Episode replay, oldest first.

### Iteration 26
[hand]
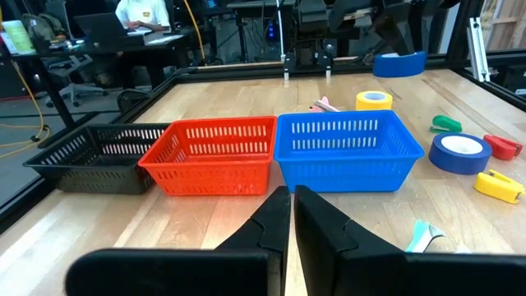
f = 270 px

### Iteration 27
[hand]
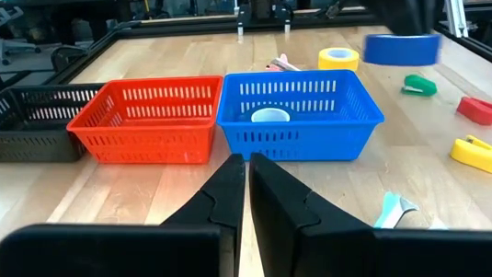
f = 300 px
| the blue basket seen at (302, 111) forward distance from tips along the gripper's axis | 26.6 cm. |
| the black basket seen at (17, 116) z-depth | 42.0 cm. |

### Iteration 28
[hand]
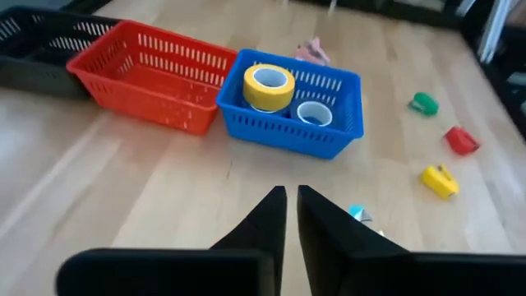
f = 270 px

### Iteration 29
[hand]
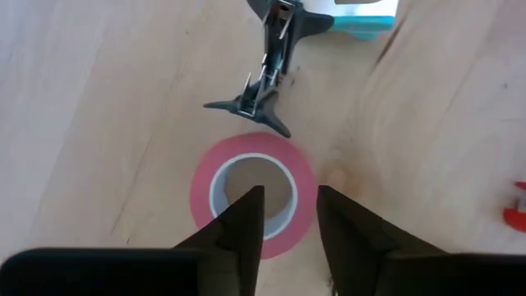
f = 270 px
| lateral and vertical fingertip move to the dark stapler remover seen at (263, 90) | 1.1 cm left, 4.2 cm up. |

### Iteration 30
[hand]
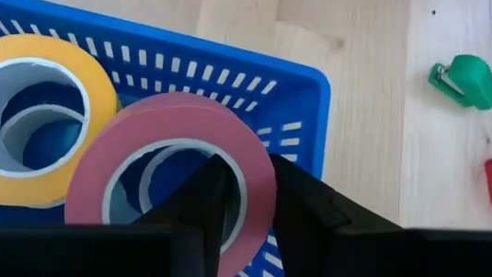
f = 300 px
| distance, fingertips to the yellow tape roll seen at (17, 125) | 9.8 cm. |

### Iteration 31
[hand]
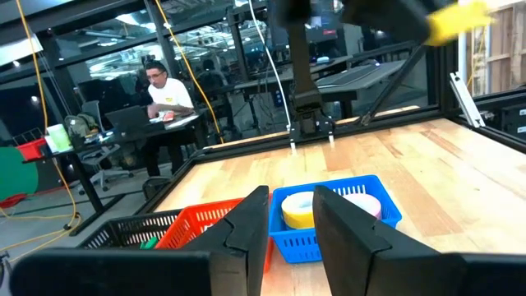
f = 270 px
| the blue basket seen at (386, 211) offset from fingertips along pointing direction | 18.3 cm. |
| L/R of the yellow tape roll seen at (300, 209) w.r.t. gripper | Right. |
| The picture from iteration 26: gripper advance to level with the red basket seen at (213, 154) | 28.3 cm. |
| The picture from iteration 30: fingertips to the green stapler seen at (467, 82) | 14.7 cm right, 1.1 cm up, 8.5 cm forward. |
